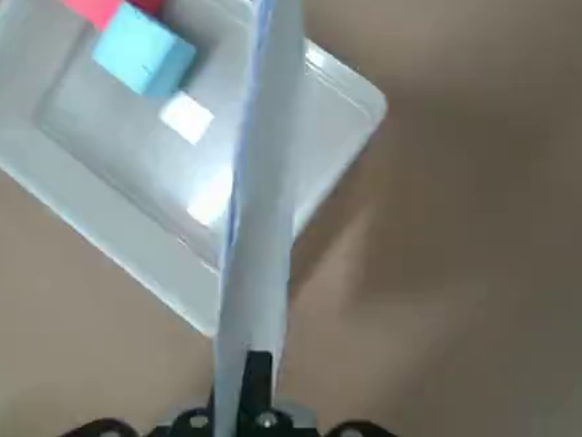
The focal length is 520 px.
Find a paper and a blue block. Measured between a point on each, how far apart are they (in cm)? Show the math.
Paper: pixel (260, 226), depth ≈ 15.3 cm
Blue block: pixel (135, 48), depth ≈ 46.2 cm
Difference across the image ≈ 19.2 cm
Depth difference = 46.2 - 15.3 = 30.9 cm
Straight-line distance = sqrt(difference across the image^2 + depth difference^2) = sqrt(19.2^2 + 30.9^2) = 36.4 cm
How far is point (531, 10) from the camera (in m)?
0.440
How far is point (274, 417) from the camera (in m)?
0.110
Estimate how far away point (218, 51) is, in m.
0.506
